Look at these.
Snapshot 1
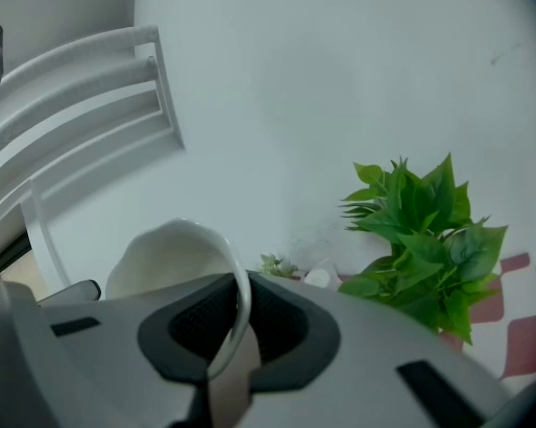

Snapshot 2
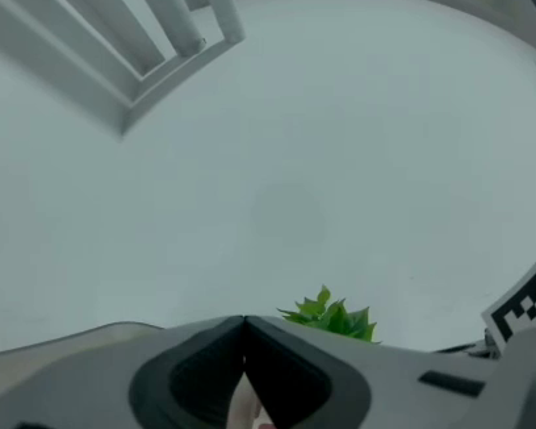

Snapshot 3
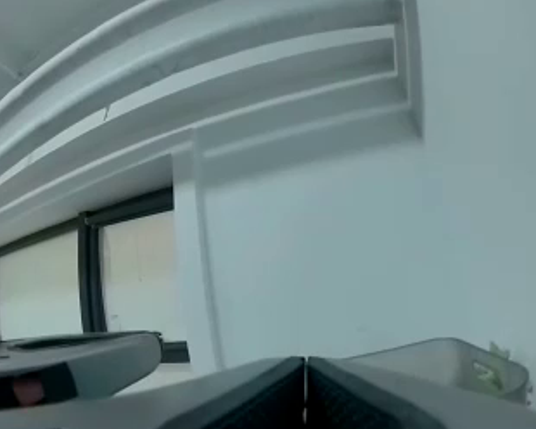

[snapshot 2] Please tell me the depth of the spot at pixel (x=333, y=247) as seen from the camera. Approximately 473 mm
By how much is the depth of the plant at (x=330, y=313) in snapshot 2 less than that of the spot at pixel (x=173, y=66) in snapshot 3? 446 mm
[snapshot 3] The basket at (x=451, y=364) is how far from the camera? Approximately 344 mm
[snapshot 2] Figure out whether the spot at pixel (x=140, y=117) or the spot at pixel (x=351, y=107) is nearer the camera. The spot at pixel (x=351, y=107)
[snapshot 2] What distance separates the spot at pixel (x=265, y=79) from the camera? Approximately 584 mm
